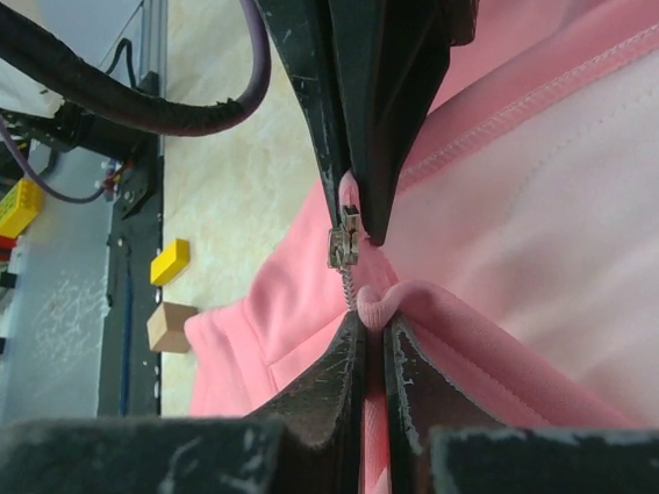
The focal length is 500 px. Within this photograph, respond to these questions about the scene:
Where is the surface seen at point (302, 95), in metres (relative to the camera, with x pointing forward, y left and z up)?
(0.150, 0.007, 0.044)

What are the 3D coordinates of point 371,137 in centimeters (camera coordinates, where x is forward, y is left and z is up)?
(15.0, -1.3, 3.3)

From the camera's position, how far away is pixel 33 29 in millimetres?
99

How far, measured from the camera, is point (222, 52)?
0.55 meters

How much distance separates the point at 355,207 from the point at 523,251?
0.08 metres

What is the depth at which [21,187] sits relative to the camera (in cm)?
96.9

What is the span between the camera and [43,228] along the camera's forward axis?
89.9cm

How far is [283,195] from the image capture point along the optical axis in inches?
15.53

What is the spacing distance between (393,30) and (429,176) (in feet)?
0.24

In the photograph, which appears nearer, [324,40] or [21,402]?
[324,40]

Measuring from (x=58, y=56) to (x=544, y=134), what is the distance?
6.40 inches

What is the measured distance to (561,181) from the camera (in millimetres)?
188

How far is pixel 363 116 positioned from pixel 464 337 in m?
0.07

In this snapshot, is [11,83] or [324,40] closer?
[324,40]

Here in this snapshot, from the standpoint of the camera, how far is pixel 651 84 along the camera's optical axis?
16.4cm

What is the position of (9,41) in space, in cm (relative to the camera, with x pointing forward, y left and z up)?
(9.7, 5.6, 3.6)

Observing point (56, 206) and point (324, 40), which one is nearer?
point (324, 40)

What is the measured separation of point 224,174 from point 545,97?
340 millimetres

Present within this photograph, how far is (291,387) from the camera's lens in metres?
0.09

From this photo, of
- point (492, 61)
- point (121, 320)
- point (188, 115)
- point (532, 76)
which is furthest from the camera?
point (121, 320)

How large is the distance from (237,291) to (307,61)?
285mm

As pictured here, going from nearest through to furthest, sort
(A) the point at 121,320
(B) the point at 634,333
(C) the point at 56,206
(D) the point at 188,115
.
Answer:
(D) the point at 188,115
(B) the point at 634,333
(A) the point at 121,320
(C) the point at 56,206

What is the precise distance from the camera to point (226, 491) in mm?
32
